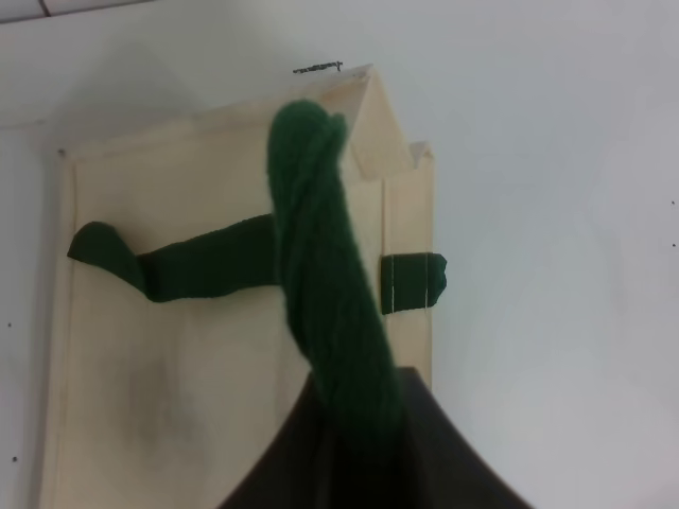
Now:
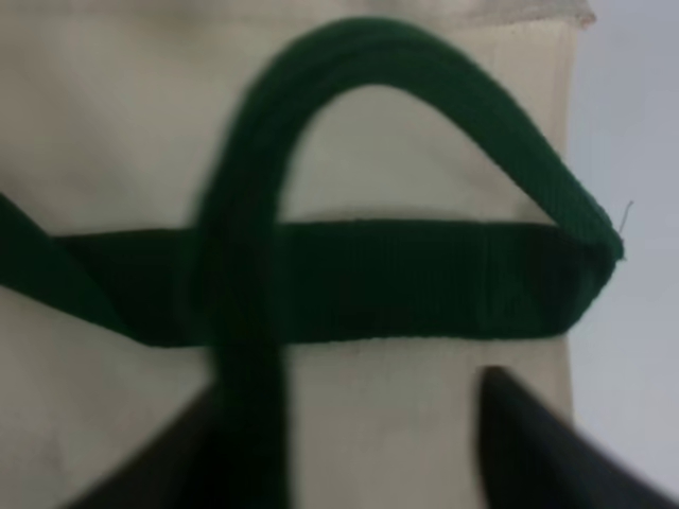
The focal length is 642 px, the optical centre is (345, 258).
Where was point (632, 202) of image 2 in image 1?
[471, 254]
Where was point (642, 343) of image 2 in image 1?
[484, 327]
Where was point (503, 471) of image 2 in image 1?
on the gripper
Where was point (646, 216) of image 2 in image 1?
[479, 261]
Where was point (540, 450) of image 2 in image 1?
on the gripper
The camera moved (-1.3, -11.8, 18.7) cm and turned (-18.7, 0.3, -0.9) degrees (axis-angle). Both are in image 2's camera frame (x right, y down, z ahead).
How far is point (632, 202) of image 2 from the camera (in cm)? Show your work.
Match in image 1: (471, 254)
Lens distortion: small
With the camera's turn undone = (471, 254) rotated by (18.7, -0.3, 0.9) degrees = (476, 39)
Parallax in y = 39 - 202 = -163 px
Pixels from centre = 39 - 258 = -219 px
Depth = (focal length · move down - pixels from centre · move ahead) / parallax = (642 · (-11.8) - (-219) · 18.7) / (-163) = (-7575.6 - (-4095.3)) / (-163) = -3480.3 / (-163) = 21.4 cm
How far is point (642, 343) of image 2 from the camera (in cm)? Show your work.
Match in image 1: (484, 327)
Lens distortion: small
With the camera's turn undone = (484, 327) rotated by (18.7, -0.3, 0.9) degrees = (483, 117)
Parallax in y = 117 - 343 = -226 px
Pixels from centre = 117 - 258 = -141 px
Depth = (focal length · move down - pixels from centre · move ahead) / parallax = (642 · (-11.8) - (-141) · 18.7) / (-226) = (-7575.6 - (-2636.7)) / (-226) = -4938.9 / (-226) = 21.9 cm
